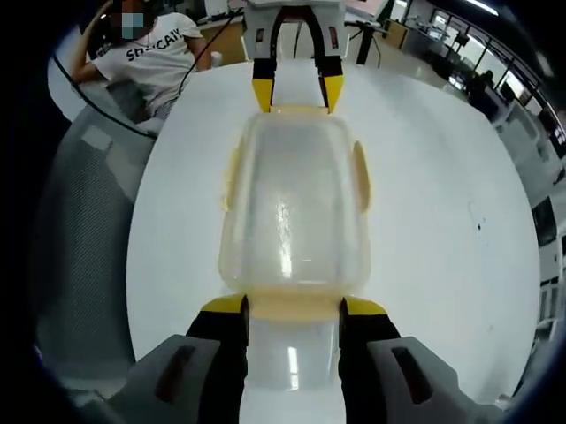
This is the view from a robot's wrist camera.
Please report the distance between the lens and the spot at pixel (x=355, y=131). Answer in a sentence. The depth is 26.8 cm.
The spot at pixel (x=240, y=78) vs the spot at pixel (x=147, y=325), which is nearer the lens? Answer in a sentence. The spot at pixel (x=147, y=325) is closer to the camera.
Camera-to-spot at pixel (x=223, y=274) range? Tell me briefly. 18.1 cm.
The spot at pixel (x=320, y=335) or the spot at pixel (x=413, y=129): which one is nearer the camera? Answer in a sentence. It's the spot at pixel (x=320, y=335).
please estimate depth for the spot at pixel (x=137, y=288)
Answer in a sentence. Its depth is about 17.8 cm.
